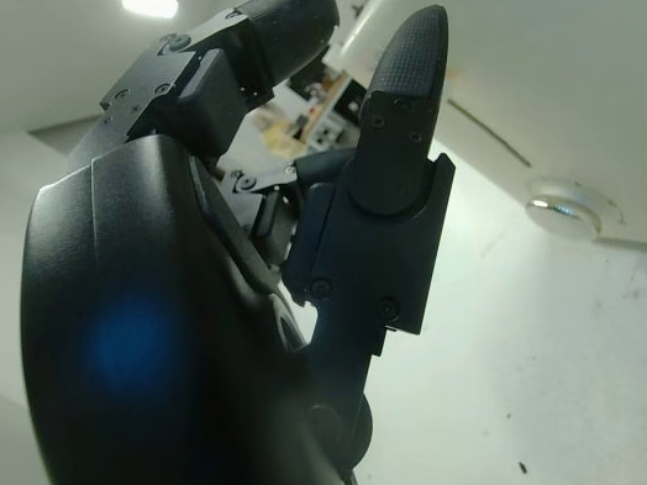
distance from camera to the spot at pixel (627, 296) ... 17.2 cm.
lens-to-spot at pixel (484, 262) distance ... 26.5 cm.
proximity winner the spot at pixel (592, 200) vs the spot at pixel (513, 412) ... The spot at pixel (592, 200).
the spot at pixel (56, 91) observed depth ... 240.5 cm.
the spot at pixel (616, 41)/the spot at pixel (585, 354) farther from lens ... The spot at pixel (585, 354).
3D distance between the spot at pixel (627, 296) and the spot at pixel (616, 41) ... 12.2 cm.
